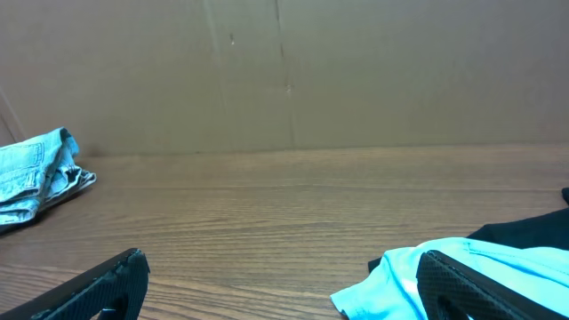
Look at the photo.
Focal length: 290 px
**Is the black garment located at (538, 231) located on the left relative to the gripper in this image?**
No.

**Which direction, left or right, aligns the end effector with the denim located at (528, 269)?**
right

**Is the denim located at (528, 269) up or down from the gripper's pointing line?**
down

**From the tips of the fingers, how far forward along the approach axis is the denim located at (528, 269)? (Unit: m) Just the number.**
0.138

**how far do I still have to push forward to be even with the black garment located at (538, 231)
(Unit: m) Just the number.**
0.192

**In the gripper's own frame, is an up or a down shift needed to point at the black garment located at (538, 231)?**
down

